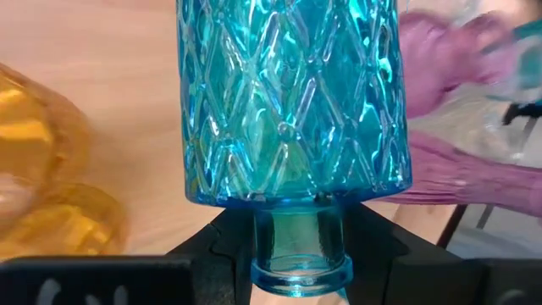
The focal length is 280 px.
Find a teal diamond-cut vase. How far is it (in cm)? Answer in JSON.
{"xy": [296, 147], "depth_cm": 6.7}
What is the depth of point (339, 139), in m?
0.07
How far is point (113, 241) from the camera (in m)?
0.19
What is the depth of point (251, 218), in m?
0.08
